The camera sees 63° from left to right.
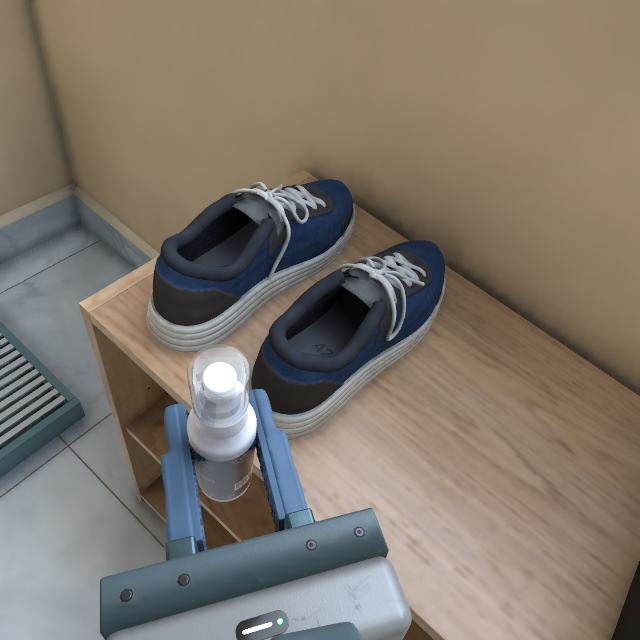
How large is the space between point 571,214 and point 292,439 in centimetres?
34.7

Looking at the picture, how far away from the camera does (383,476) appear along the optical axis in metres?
0.454

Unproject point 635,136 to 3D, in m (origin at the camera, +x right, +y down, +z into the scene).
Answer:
(0.267, -0.155, 0.441)

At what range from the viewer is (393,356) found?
517 millimetres

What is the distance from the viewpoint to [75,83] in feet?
3.205

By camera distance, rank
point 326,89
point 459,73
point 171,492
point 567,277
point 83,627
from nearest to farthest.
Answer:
1. point 171,492
2. point 459,73
3. point 567,277
4. point 326,89
5. point 83,627

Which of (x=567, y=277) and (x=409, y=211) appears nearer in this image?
(x=567, y=277)

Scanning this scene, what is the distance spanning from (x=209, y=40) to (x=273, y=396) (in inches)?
20.70

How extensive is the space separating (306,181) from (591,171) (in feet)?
1.110

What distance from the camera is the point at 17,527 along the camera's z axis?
880 millimetres

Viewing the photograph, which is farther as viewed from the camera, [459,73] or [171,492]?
[459,73]

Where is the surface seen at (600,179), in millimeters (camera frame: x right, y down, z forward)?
(257, -129, 478)

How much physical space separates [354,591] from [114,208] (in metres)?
1.136

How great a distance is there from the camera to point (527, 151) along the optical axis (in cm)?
50.6

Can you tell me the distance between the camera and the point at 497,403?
522mm

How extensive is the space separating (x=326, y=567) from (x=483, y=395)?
0.360m

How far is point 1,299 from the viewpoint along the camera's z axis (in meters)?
1.142

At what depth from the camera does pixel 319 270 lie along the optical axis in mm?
583

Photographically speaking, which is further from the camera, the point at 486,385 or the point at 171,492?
the point at 486,385

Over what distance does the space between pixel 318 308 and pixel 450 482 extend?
7.69 inches

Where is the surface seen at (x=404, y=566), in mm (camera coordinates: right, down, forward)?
(67, 195, 412)

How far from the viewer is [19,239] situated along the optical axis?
1.196 meters

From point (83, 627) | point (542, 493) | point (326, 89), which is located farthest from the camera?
point (83, 627)
